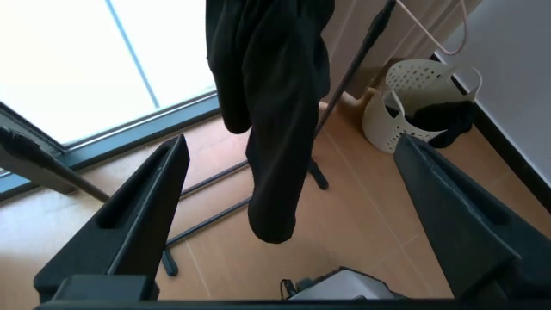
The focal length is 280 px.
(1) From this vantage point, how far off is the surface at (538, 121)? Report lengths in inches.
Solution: 52.1 inches.
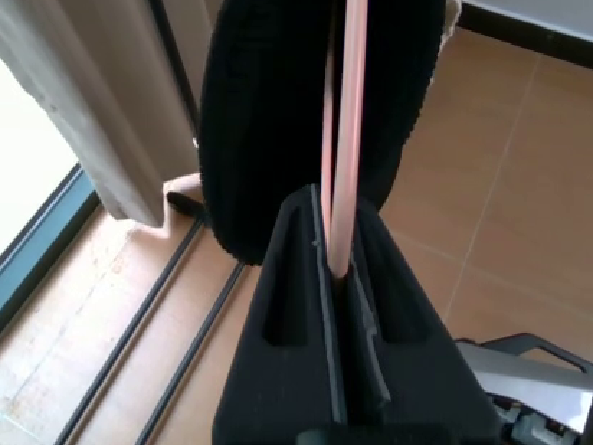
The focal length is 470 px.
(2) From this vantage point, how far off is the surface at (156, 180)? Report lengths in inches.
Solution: 45.9 inches.
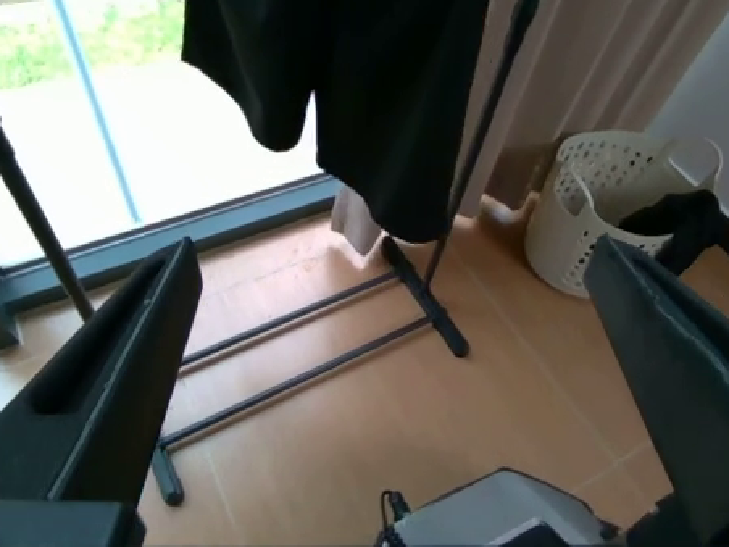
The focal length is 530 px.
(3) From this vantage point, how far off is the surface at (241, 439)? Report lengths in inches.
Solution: 45.8 inches.
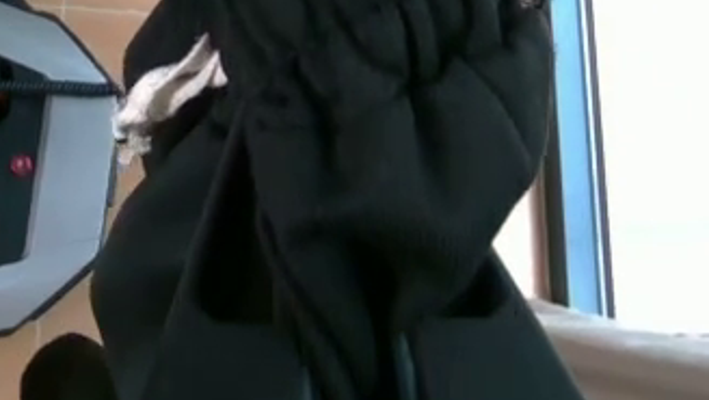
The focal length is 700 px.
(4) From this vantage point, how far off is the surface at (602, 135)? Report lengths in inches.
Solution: 58.0 inches.
